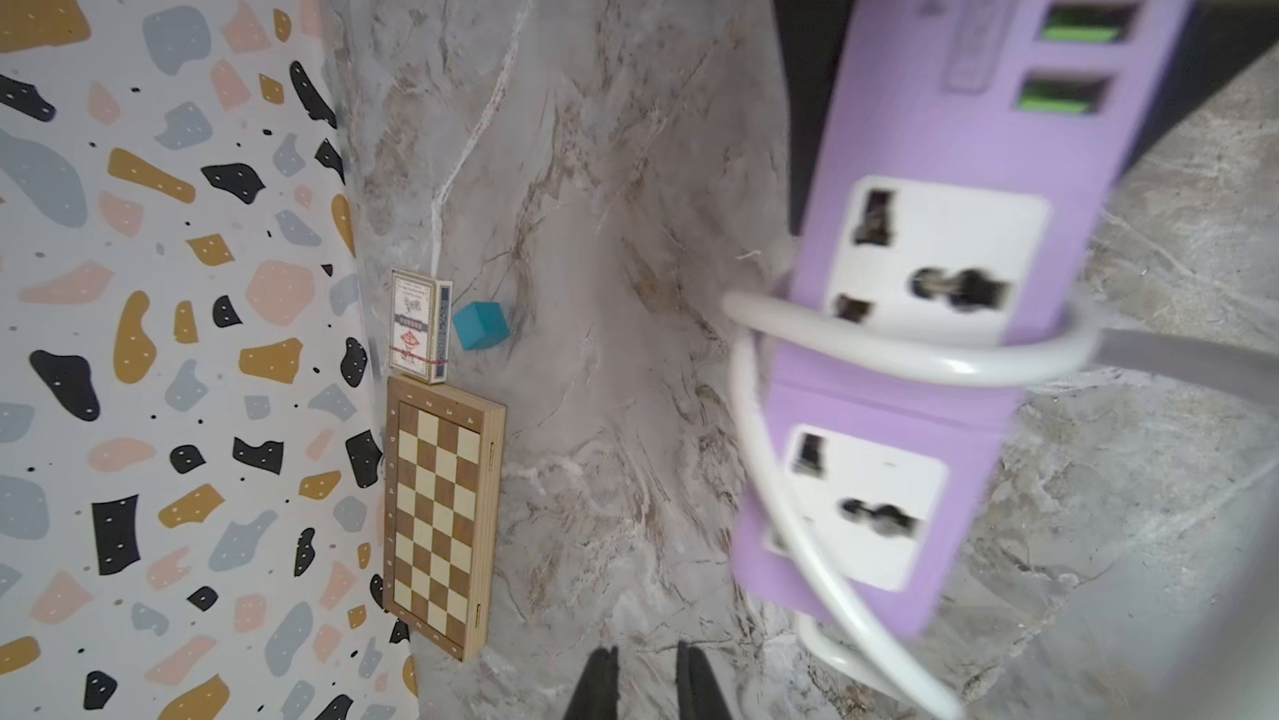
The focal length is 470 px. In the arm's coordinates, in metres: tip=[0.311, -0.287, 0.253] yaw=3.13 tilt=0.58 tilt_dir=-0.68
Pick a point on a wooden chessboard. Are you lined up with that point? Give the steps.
Wooden chessboard: at (441, 515)
Where the gripper would land: (819, 443)
Gap right in the image ≈ -0.322 m
Gap up in the image ≈ -0.085 m
Image right, in the arm's axes = (cos(yaw), sin(yaw)) = (cos(3.13), sin(3.13)) = (-1.000, 0.012)
Image up, in the arm's axes = (-sin(yaw), cos(yaw)) = (-0.012, -1.000)
Move = gap right × image right + gap up × image up = -0.322 × (-1.000, 0.012) + (-0.085) × (-0.012, -1.000) = (0.323, 0.081) m
New position = tip + move = (0.311, -0.287) + (0.323, 0.081) = (0.634, -0.206) m
Length of the move = √(0.323² + 0.081²) = 0.333 m
Lined up (within 0.02 m)? 0.333 ≥ 0.02, so no
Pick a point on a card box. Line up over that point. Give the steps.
Card box: at (420, 325)
Where the gripper would land: (819, 443)
Gap right in the image ≈ -0.342 m
Gap up in the image ≈ 0.077 m
Image right, in the arm's axes = (cos(yaw), sin(yaw)) = (cos(3.13), sin(3.13)) = (-1.000, 0.012)
Image up, in the arm's axes = (-sin(yaw), cos(yaw)) = (-0.012, -1.000)
Move = gap right × image right + gap up × image up = -0.342 × (-1.000, 0.012) + 0.077 × (-0.012, -1.000) = (0.341, -0.081) m
New position = tip + move = (0.311, -0.287) + (0.341, -0.081) = (0.652, -0.368) m
Length of the move = √(0.341² + (-0.081)²) = 0.350 m
Already lined up (within 0.02 m)? 0.350 ≥ 0.02, so no
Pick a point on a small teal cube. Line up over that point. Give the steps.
Small teal cube: at (481, 325)
Where the gripper would land: (819, 443)
Gap right in the image ≈ -0.260 m
Gap up in the image ≈ 0.075 m
Image right, in the arm's axes = (cos(yaw), sin(yaw)) = (cos(3.13), sin(3.13)) = (-1.000, 0.012)
Image up, in the arm's axes = (-sin(yaw), cos(yaw)) = (-0.012, -1.000)
Move = gap right × image right + gap up × image up = -0.260 × (-1.000, 0.012) + 0.075 × (-0.012, -1.000) = (0.259, -0.078) m
New position = tip + move = (0.311, -0.287) + (0.259, -0.078) = (0.570, -0.365) m
Length of the move = √(0.259² + (-0.078)²) = 0.270 m
Already lined up (within 0.02 m)? 0.270 ≥ 0.02, so no
